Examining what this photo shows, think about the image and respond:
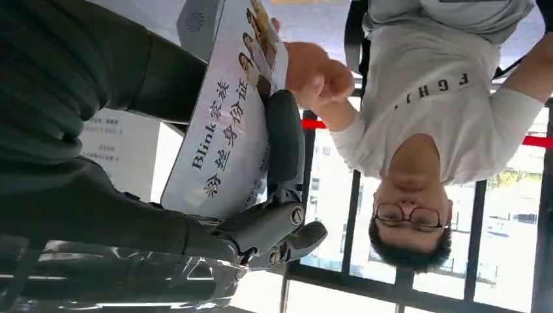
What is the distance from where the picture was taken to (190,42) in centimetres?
112.7

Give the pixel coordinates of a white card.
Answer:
(225, 123)

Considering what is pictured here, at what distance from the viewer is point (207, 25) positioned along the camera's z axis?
1119 millimetres

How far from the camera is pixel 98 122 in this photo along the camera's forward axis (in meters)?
2.525
